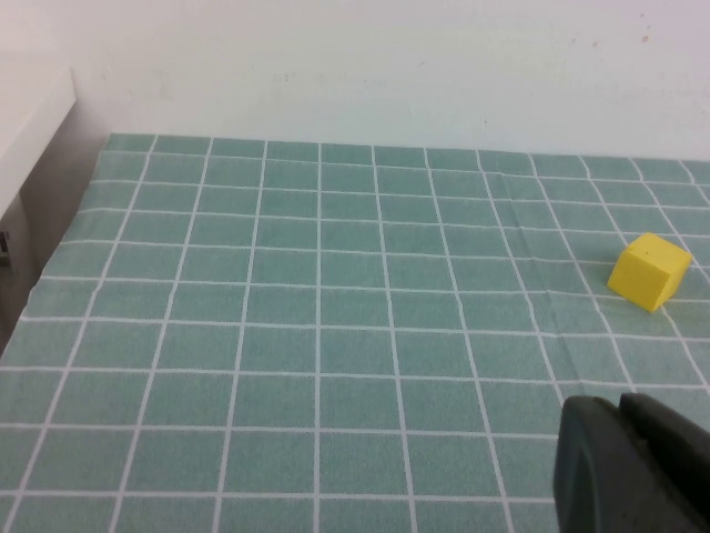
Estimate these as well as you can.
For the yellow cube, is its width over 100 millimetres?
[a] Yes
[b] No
b

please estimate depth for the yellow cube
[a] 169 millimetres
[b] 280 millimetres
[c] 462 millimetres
c

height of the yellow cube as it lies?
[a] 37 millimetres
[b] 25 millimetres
a

